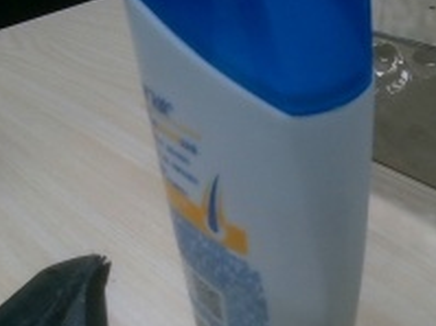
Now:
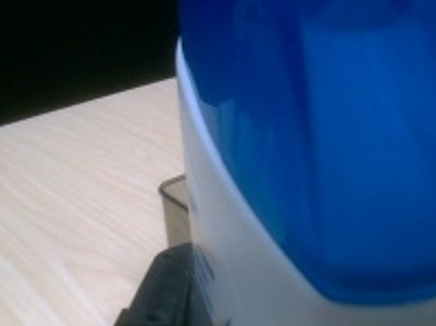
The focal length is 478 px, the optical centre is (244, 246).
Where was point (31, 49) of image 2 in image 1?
out of view
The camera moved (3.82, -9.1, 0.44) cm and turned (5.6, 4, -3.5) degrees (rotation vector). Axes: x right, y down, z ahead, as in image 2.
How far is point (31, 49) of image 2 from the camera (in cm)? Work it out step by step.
Same point in image 1: out of view, so can't triangulate
Depth ≈ 95.1 cm
